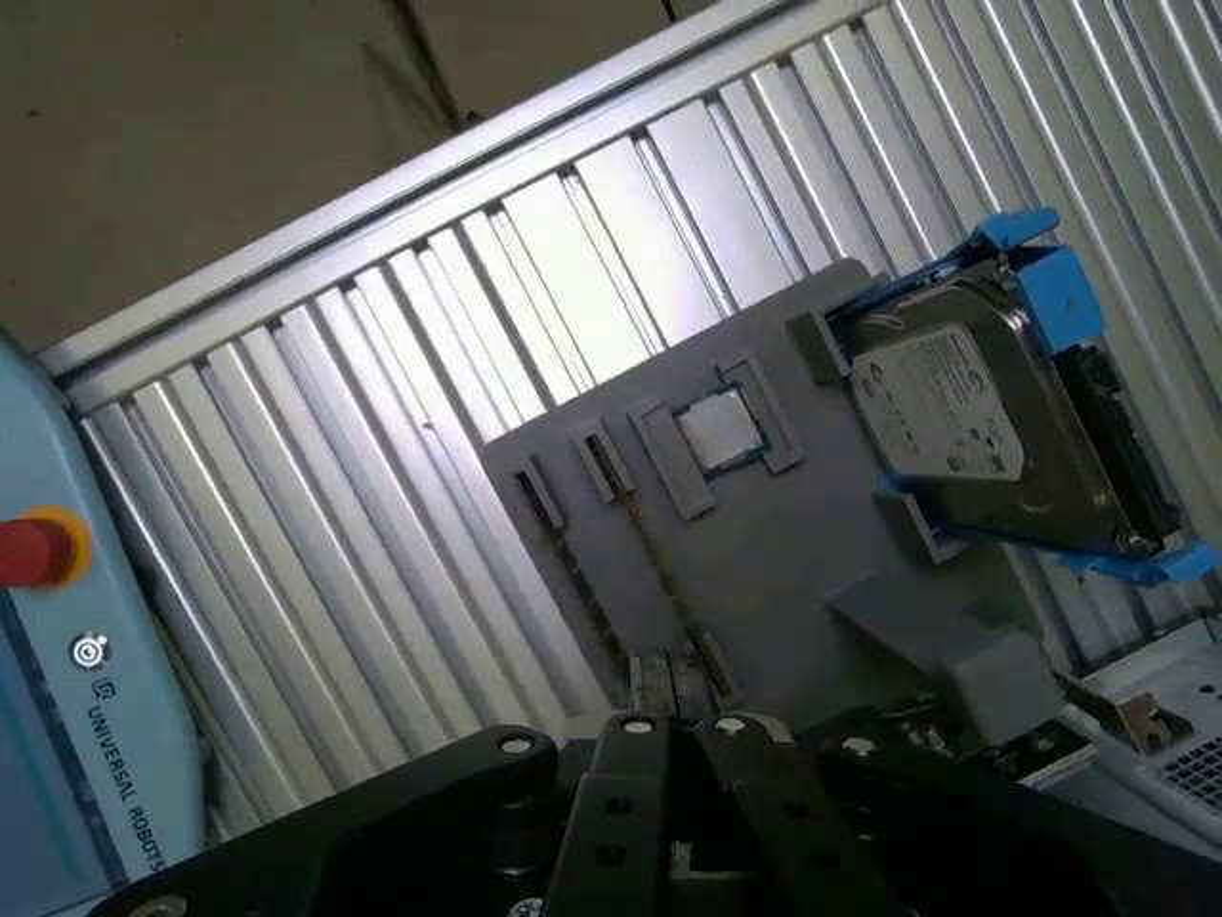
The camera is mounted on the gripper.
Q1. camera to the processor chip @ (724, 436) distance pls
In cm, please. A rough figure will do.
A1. The camera sees the processor chip @ (724, 436) at a depth of 35 centimeters.

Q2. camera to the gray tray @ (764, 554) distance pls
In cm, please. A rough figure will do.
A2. The camera sees the gray tray @ (764, 554) at a depth of 36 centimeters.

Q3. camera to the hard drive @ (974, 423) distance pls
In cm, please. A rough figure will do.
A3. The camera sees the hard drive @ (974, 423) at a depth of 26 centimeters.

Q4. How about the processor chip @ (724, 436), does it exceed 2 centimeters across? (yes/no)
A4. Yes

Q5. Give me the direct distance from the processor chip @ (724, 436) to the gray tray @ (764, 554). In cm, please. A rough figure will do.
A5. From the processor chip @ (724, 436) to the gray tray @ (764, 554) it is 6 centimeters.

